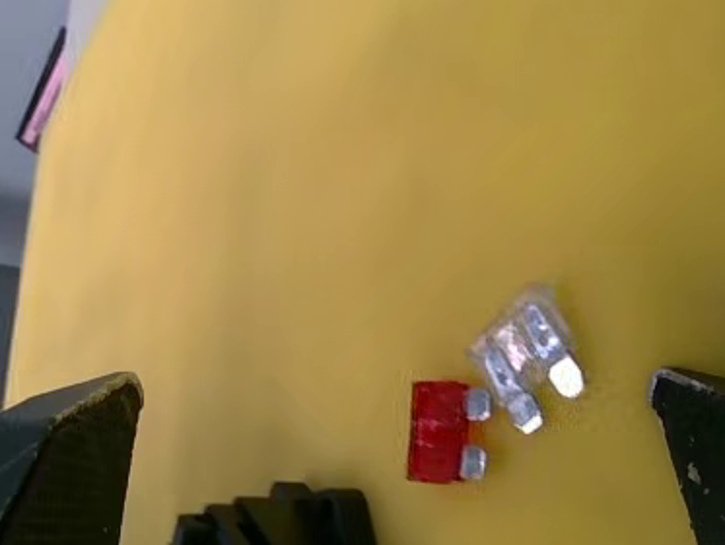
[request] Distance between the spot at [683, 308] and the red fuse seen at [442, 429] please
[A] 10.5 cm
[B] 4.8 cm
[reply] B
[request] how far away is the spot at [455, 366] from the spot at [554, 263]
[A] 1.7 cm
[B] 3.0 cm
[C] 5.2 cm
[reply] B
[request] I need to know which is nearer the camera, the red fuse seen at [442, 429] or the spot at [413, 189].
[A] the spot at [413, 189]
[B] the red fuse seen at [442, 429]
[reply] B
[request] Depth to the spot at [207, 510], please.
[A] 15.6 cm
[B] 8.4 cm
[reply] A
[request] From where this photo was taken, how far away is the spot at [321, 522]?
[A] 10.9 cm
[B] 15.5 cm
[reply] B
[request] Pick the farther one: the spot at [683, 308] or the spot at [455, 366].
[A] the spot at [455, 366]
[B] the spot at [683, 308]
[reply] A
